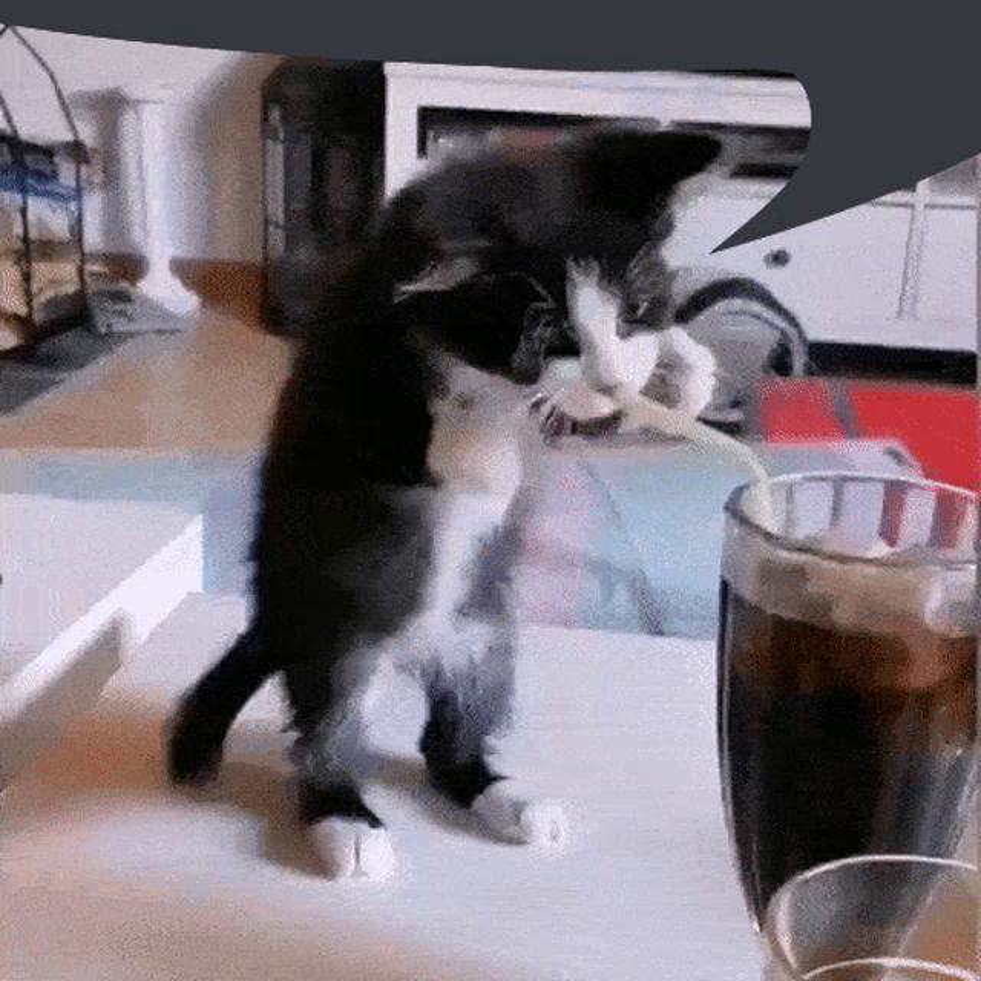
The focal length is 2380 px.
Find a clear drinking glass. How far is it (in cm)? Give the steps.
Pixel: (845, 673)
Edge pixels: (759, 925), (860, 477)
Apparent size = √((860 − 759)² + (925 − 477)²) = 459 px
Real size ≈ 14.1 cm
Distance from the camera = focal length × real size / apparent size = 2380 × 14.1 / 459 = 73.1 cm
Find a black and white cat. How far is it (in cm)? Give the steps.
Pixel: (426, 474)
Edge pixels: (304, 823), (549, 149)
Apparent size = √((549 − 304)² + (823 − 149)²) = 717 px
Real size ≈ 23.6 cm
Distance from the camera = focal length × real size / apparent size = 2380 × 23.6 / 717 = 78.3 cm
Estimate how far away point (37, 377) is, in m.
0.80
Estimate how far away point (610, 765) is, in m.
0.82
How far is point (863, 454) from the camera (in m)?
0.77
